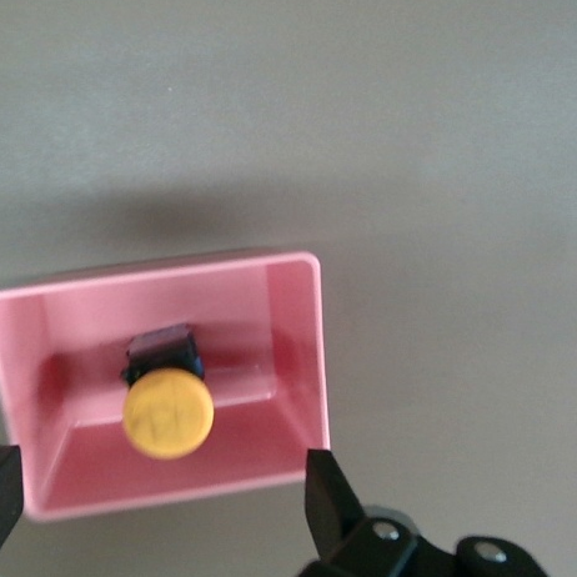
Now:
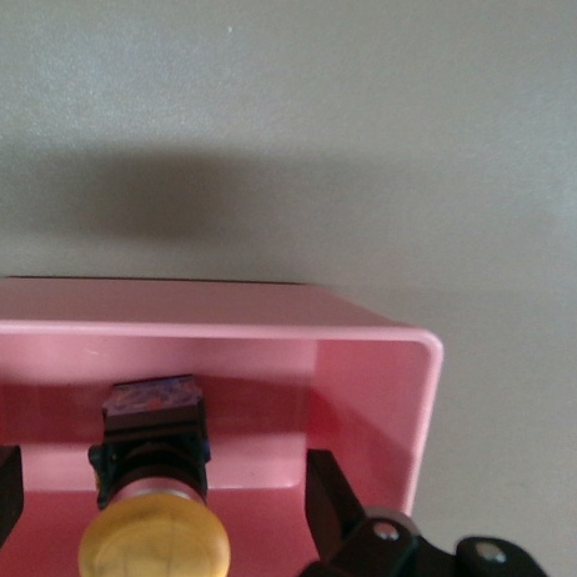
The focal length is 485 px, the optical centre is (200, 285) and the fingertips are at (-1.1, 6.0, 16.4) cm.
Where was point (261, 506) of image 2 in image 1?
[247, 410]
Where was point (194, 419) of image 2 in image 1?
[186, 344]
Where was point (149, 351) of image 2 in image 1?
[152, 305]
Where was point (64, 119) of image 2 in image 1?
[72, 164]
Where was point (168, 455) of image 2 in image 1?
[171, 363]
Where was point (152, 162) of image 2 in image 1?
[134, 183]
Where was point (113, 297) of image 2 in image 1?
[122, 268]
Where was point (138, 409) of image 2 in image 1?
[149, 344]
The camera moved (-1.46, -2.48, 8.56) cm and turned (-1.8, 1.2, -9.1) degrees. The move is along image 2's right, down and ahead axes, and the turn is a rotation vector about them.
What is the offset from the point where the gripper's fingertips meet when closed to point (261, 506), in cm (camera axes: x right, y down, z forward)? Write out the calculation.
In image 1: (247, 410)
Lens distortion: small
Without the rotation = (247, 410) rotated by (1.8, -1.2, 9.1) degrees = (218, 399)
Disparity in y = 399 - 506 = -107 px
Pixels from centre = 399 - 285 = 114 px
Depth = (focal length * move down - pixels from centre * move ahead) / disparity = (485 * (-2.48) - 114 * 8.56) / (-107) = (-1202.8 - 975.84) / (-107) = -2178.64 / (-107) = 20.4 cm
Right of the camera = (x - centre x) * depth / focal length = (261 - 200) * 20.4 / 485 = 2.6 cm
Down from the camera = (y - centre y) * depth / focal length = (506 - 285) * 20.4 / 485 = 9.3 cm
Offset = (right, down, depth) - fingertips = (2.6, 9.3, 20.4) - (-1.1, 6.0, 16.4) = (3.7, 3.3, 4.0) cm
Would the fingertips close on that exact spot? no
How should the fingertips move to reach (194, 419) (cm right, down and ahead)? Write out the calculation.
In image 1: (186, 344)
Lens distortion: small
Without the rotation = (186, 344) rotated by (1.8, -1.2, 9.1) degrees = (168, 325)
Disparity in y = 325 - 419 = -94 px
Pixels from centre = 325 - 285 = 40 px
Depth = (focal length * move down - pixels from centre * move ahead) / disparity = (485 * (-2.48) - 40 * 8.56) / (-94) = (-1202.8 - 342.4) / (-94) = -1545.2 / (-94) = 16.4 cm
Right of the camera = (x - centre x) * depth / focal length = (194 - 200) * 16.4 / 485 = -0.2 cm
Down from the camera = (y - centre y) * depth / focal length = (419 - 285) * 16.4 / 485 = 4.5 cm
Offset = (right, down, depth) - fingertips = (-0.2, 4.5, 16.4) - (-1.1, 6.0, 16.4) = (0.9, -1.5, 0.0) cm
Would the fingertips close on that exact spot? maybe
